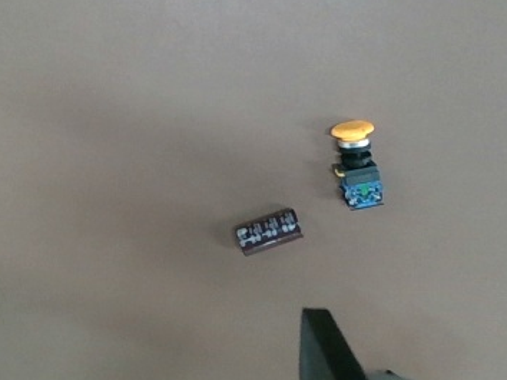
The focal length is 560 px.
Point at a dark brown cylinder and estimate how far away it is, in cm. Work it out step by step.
Pixel: (269, 230)
Edges: (237, 241), (298, 221)
Size in the image = √((298 − 237)² + (241 − 221)²) = 64 px
Real size ≈ 6.2 cm
Distance from the camera = focal length × real size ÷ size in the image = 560 × 6.2 ÷ 64 = 54.2 cm
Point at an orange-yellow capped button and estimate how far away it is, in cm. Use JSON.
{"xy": [355, 161], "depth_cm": 51.9}
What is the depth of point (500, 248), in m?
0.55
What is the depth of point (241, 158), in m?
0.55
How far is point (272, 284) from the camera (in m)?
0.57
